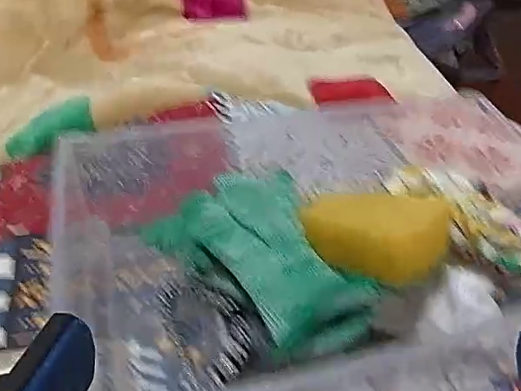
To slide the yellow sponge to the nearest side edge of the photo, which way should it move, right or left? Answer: right
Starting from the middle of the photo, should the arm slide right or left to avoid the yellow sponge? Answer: left
